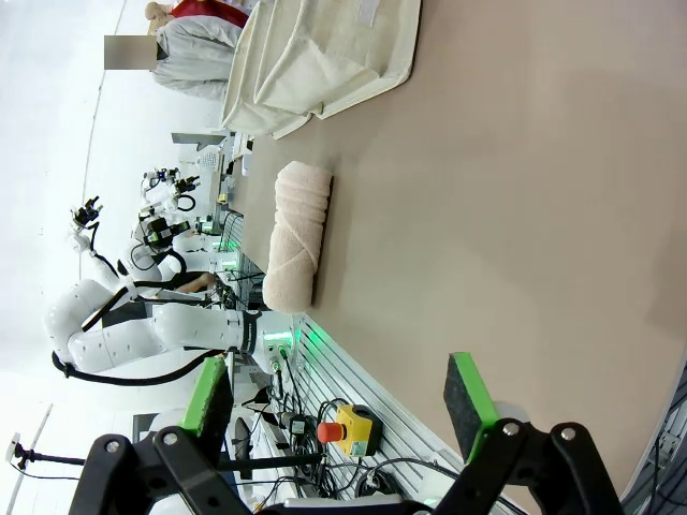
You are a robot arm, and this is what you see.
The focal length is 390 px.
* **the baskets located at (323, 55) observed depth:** 347 millimeters
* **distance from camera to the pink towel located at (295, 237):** 537 millimeters
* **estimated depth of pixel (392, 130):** 409 millimeters
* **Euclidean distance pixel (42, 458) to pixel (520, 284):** 819 millimeters
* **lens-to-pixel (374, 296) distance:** 424 millimeters
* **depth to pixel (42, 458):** 507 millimeters
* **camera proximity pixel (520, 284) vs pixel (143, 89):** pixel (520, 284)
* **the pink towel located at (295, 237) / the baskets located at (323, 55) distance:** 259 millimeters
